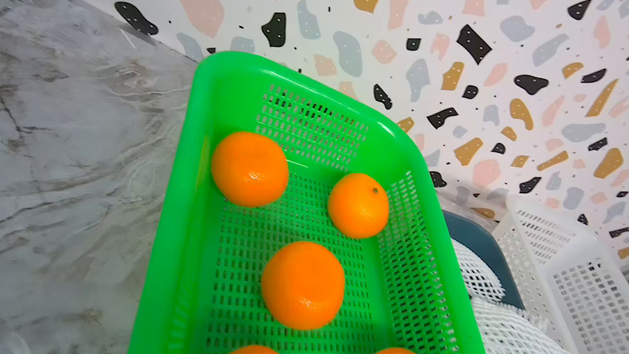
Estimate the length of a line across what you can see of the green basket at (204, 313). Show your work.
Physical size ≈ 26.0 cm
Edge pixels: (150, 260), (481, 341)
Size in pixels = √((481 − 150)² + (341 − 260)²) = 341 px
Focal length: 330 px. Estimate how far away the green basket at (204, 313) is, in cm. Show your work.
Distance from the camera = focal length × physical size / size in pixels = 330 × 26.0 / 341 = 25.2 cm
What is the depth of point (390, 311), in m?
0.36
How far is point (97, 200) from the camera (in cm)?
28.0
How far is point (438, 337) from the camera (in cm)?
30.7
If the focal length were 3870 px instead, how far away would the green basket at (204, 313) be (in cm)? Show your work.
Distance from the camera = focal length × physical size / size in pixels = 3870 × 26.0 / 341 = 295.1 cm
